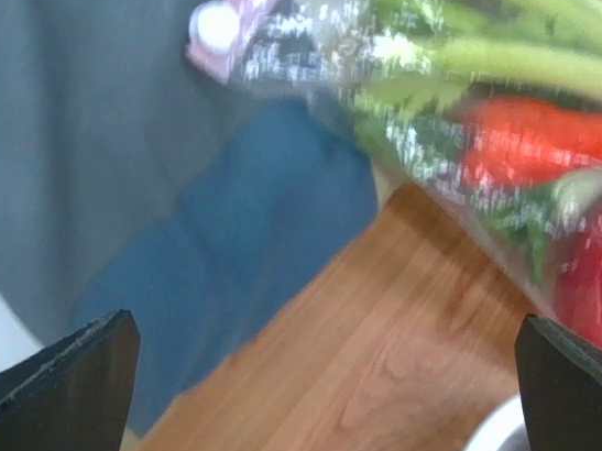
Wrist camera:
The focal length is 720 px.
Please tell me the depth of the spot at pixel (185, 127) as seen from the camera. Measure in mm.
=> Roughly 262 mm.
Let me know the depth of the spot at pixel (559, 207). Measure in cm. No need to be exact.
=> That's 34 cm.
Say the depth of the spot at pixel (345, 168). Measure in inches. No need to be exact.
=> Approximately 13 in.
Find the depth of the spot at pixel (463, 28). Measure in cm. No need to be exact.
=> Looks like 32 cm.
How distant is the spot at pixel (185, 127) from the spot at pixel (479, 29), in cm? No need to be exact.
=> The distance is about 14 cm.
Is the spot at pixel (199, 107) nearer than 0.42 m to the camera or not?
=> Yes
